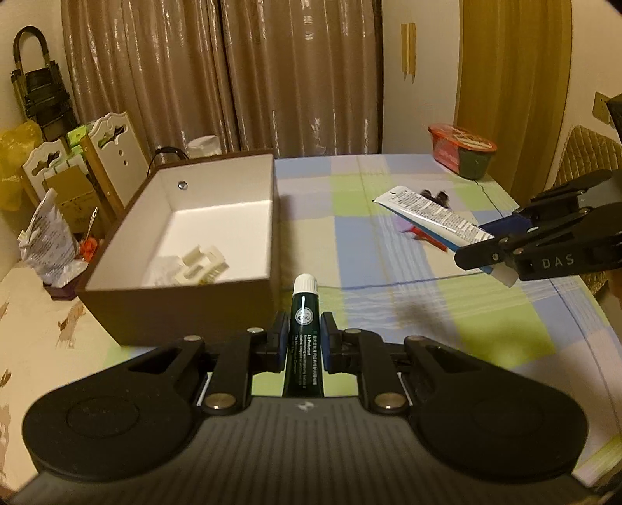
Under 20 centimeters from the camera, the tablecloth seen at 419,315?
No
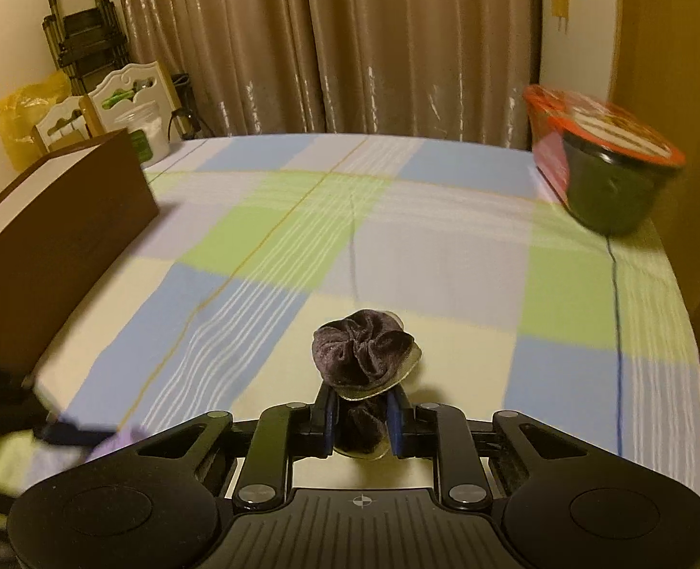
Under 9 centimeters from the camera, the dark purple velvet scrunchie seen at 362,349?
No
